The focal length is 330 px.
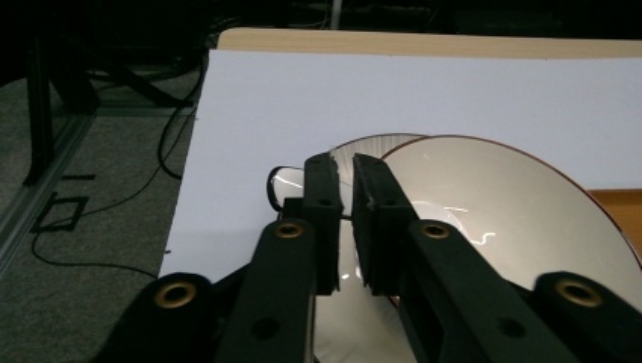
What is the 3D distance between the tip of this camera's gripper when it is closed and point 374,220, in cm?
3.0

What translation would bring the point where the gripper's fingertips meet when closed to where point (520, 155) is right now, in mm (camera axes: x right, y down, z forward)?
(90, -15, 53)

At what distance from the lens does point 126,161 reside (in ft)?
3.71

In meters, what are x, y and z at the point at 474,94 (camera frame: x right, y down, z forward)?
(0.148, -0.085, 0.317)

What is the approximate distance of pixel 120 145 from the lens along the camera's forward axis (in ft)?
3.85

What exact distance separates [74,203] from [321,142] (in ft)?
3.48

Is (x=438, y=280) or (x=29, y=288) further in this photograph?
(x=29, y=288)

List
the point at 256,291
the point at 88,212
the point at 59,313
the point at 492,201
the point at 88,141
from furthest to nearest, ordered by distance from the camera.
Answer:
1. the point at 88,141
2. the point at 88,212
3. the point at 59,313
4. the point at 492,201
5. the point at 256,291

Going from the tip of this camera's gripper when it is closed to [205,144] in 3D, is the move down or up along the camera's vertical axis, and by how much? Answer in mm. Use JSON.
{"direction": "up", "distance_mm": 31}

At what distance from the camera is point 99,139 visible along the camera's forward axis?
1.18 metres

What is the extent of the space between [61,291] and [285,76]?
895mm

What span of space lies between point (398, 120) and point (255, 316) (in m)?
0.26

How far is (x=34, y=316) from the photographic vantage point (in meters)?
0.79

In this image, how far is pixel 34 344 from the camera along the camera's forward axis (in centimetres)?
75.3

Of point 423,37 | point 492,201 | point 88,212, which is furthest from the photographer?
point 88,212

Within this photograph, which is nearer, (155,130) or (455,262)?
(455,262)

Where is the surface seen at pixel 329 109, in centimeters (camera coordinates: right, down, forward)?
(0.7, -6.4, 29.3)

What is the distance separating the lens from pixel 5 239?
0.91 meters

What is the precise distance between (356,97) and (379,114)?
0.100ft

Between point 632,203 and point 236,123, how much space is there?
308 millimetres

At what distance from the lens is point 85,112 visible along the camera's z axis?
1.27 meters

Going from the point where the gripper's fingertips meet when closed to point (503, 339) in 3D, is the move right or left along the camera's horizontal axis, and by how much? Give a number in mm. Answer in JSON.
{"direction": "right", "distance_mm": 17}

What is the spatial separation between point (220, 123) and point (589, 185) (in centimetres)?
29.8

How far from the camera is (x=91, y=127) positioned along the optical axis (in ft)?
4.00

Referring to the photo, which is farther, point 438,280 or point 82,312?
point 82,312

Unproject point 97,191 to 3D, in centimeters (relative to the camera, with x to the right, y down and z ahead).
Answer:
(-71.1, 3.0, 103.7)

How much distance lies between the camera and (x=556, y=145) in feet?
0.92
